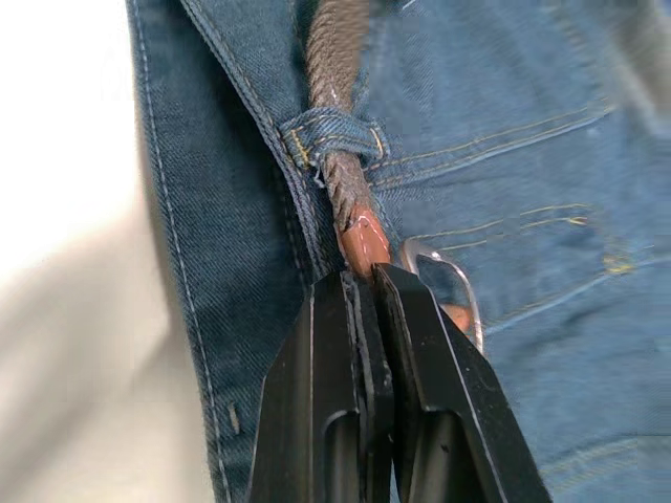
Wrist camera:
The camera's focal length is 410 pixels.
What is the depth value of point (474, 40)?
7.1 in
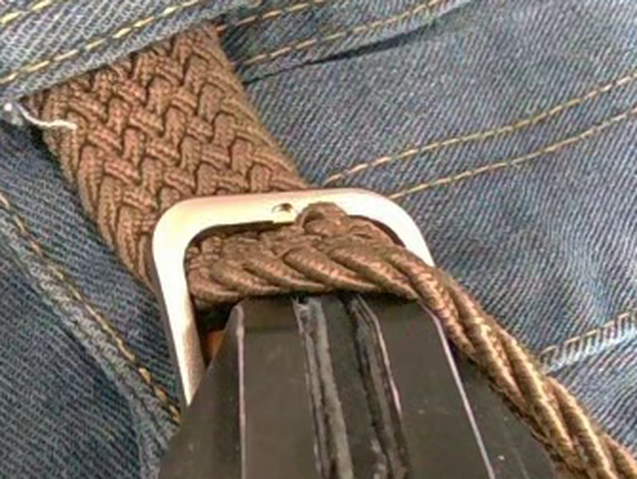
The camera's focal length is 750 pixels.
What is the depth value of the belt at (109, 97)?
4.0 in
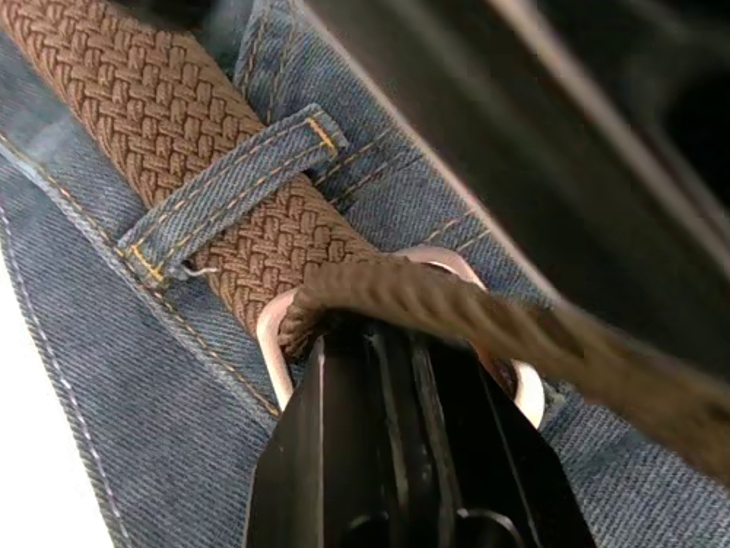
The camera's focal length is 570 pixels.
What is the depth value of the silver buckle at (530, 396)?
3.6 in
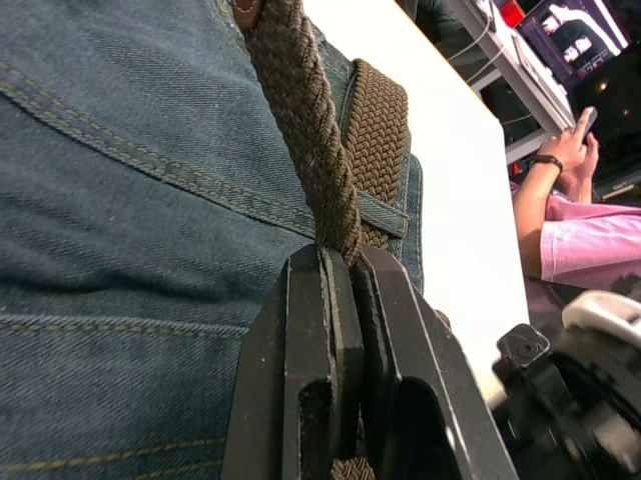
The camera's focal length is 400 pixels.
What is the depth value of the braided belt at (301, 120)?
3.1 in
